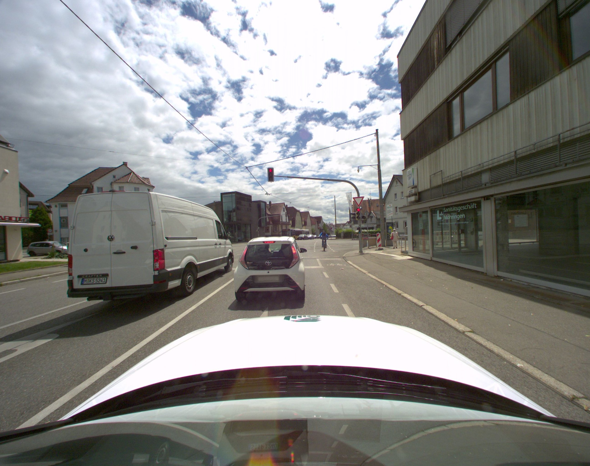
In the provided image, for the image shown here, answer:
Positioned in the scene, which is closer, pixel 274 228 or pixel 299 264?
pixel 299 264

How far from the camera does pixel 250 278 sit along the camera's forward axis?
4824mm

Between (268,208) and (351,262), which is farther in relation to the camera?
(268,208)

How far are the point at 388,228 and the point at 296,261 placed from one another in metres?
21.5

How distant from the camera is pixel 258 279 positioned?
4.81 metres

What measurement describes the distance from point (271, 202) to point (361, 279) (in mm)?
60869

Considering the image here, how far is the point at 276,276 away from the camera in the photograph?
4.83 meters

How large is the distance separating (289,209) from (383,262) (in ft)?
231

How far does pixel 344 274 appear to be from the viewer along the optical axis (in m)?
8.27

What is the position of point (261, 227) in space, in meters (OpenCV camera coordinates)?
(-9.04, -1.01, 52.72)

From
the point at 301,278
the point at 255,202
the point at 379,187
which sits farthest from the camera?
the point at 255,202

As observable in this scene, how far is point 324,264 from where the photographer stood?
430 inches

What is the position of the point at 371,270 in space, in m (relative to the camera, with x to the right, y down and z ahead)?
(2.82, 1.50, 8.54)

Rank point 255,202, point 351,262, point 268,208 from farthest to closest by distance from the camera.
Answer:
point 268,208 → point 255,202 → point 351,262

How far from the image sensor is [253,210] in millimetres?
49613

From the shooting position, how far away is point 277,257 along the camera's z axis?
4.99 m

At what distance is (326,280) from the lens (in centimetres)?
711

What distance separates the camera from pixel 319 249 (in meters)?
21.7

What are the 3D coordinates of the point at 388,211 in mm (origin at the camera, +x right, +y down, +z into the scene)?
(19691, -4374, 48804)

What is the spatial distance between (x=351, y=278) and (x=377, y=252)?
7535 millimetres

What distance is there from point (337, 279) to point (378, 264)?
3.38m

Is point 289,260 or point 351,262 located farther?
point 351,262

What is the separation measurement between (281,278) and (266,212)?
57.8m
